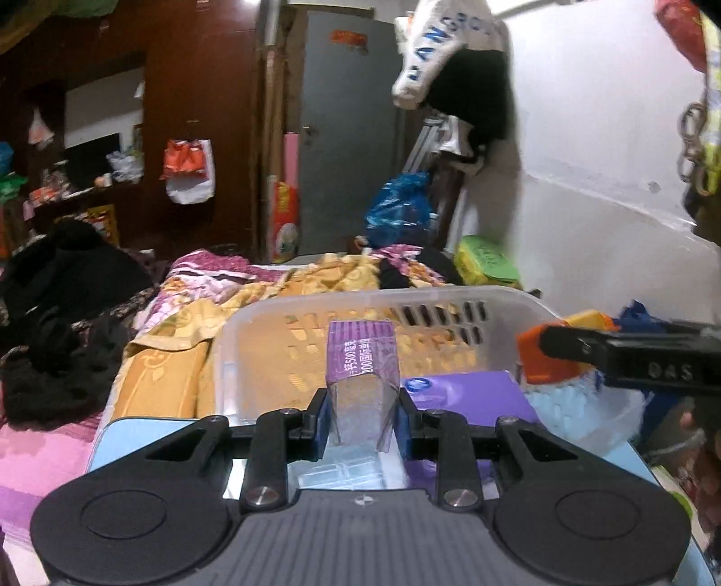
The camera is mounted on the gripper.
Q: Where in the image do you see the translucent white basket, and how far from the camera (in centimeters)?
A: (316, 311), 26.4 cm
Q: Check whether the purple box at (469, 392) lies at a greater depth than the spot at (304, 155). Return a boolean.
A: False
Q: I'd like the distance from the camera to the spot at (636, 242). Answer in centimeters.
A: 61.9
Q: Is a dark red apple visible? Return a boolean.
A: False
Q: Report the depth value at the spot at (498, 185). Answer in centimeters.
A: 119.9
